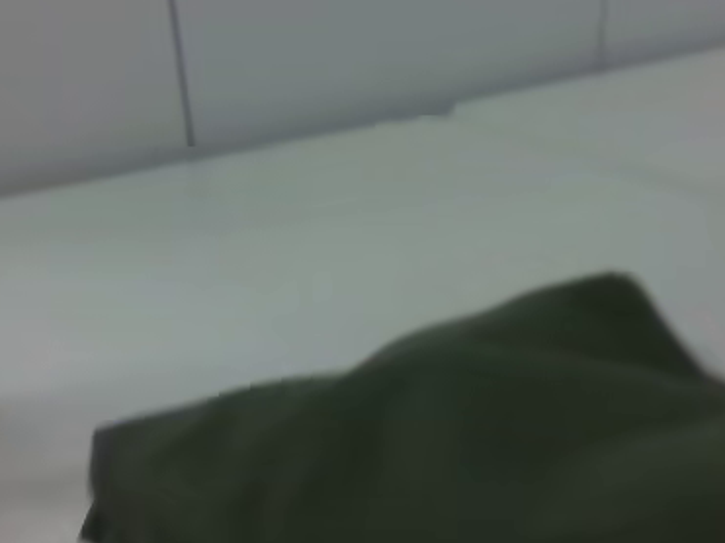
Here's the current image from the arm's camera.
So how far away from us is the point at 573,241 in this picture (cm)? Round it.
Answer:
Roughly 65 cm
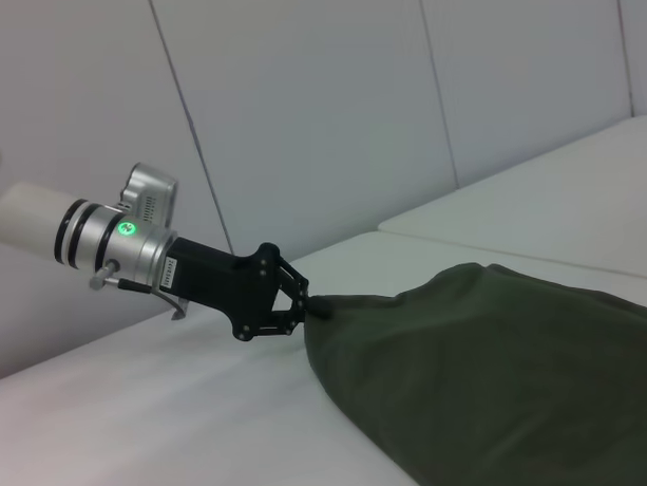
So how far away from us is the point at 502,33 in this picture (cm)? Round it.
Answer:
Roughly 105 cm
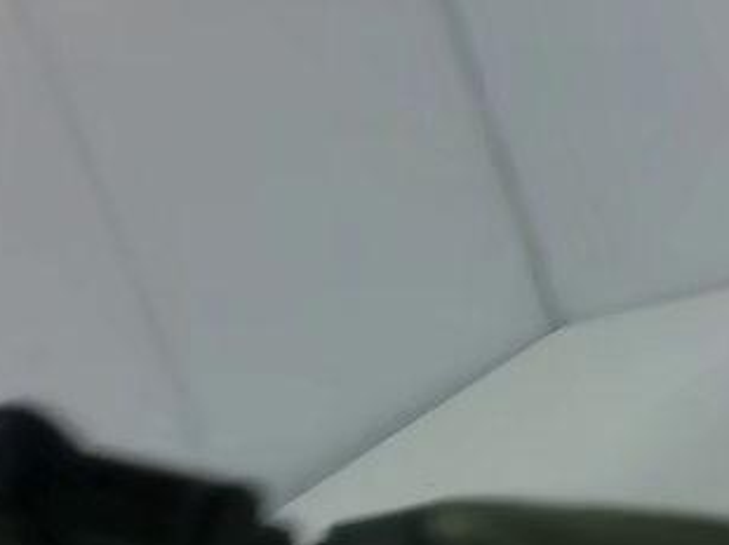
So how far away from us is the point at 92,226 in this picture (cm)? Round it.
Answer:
Roughly 104 cm
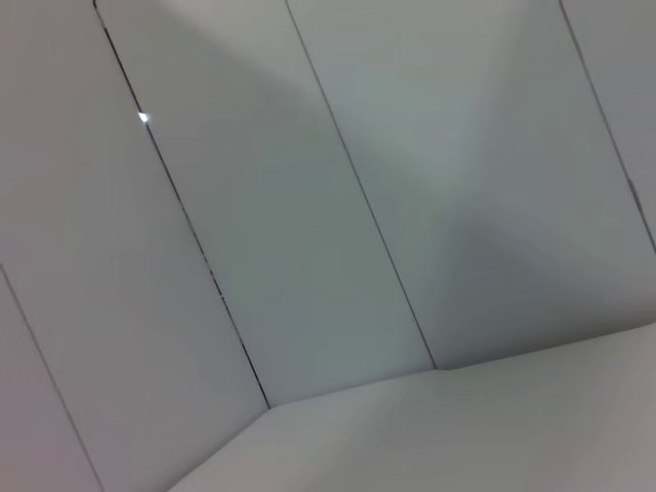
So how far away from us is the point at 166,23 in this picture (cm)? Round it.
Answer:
Roughly 115 cm
